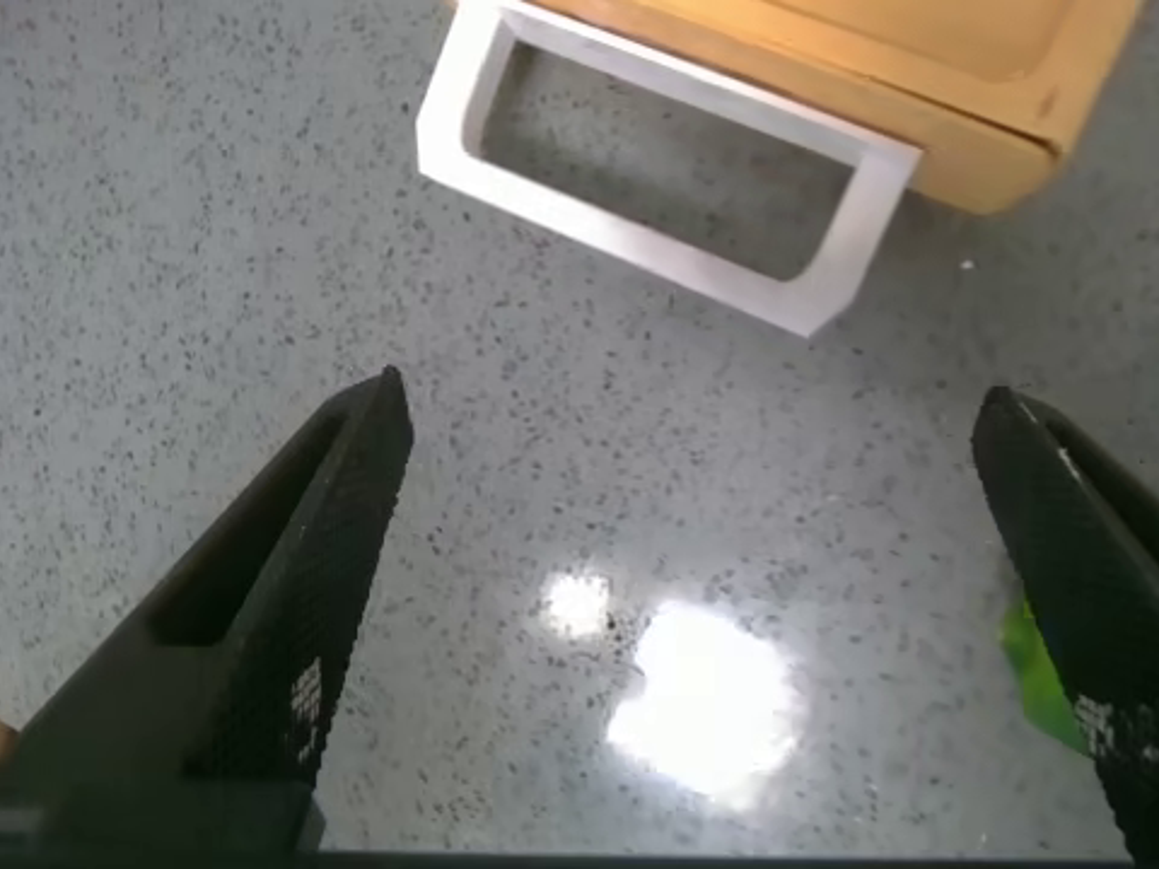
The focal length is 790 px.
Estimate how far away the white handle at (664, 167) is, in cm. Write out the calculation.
Physical size ≈ 14.4 cm
Edge pixels: (433, 79), (875, 248)
Size in pixels = √((875 − 433)² + (248 − 79)²) = 473 px
Distance = focal length × physical size / size in pixels = 790 × 14.4 / 473 = 24.1 cm
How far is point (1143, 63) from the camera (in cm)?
23.9
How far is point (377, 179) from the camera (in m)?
0.293
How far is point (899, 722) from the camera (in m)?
0.269
